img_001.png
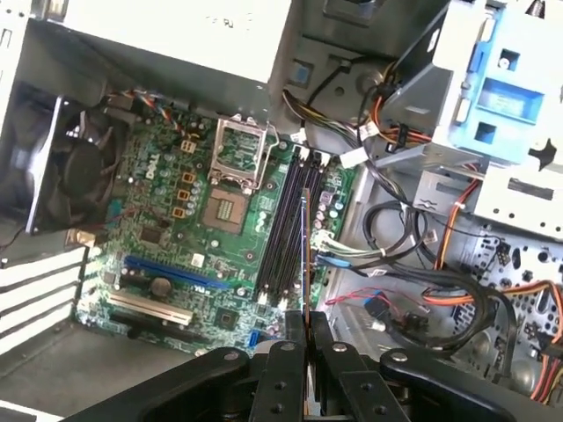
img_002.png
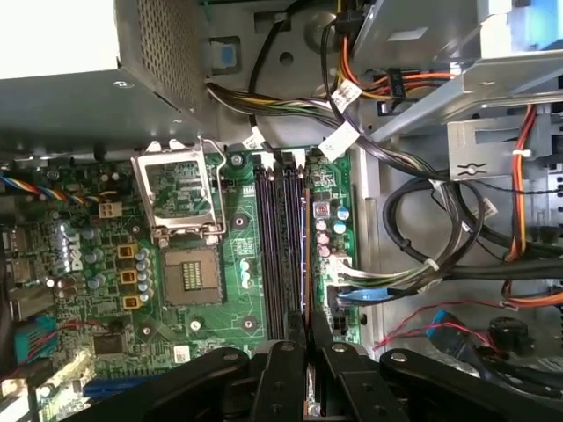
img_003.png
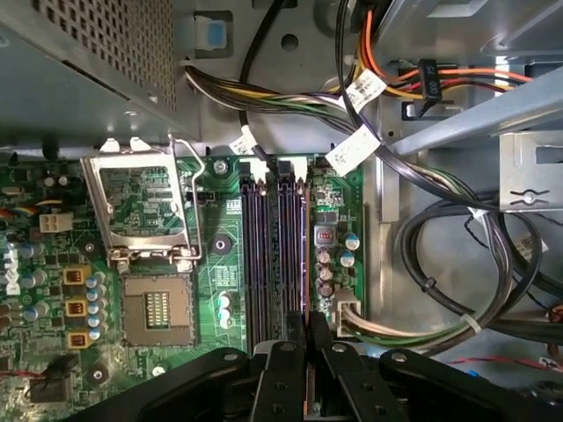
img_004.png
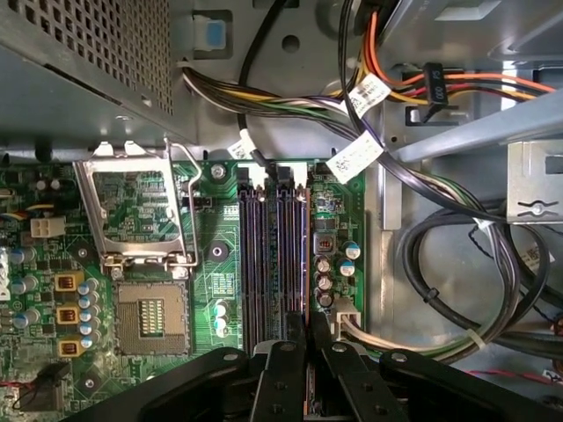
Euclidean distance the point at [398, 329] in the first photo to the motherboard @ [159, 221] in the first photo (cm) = 25.4
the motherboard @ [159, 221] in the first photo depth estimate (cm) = 35.7
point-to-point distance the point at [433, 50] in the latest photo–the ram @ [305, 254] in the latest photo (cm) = 11.4
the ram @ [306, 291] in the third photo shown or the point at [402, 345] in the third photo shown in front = point at [402, 345] in the third photo shown
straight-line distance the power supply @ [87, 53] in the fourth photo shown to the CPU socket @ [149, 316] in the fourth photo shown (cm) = 14.5
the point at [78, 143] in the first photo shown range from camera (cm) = 24.5
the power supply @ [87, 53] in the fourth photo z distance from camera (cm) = 8.8
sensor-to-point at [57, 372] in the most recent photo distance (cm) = 19.2
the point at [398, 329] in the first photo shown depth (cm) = 30.7
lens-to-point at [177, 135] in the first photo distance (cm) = 35.4
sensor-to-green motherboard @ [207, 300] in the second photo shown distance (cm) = 25.1
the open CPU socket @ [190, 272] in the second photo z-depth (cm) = 25.0
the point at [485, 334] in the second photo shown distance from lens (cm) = 25.5
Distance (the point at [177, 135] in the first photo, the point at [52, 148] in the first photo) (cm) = 14.8
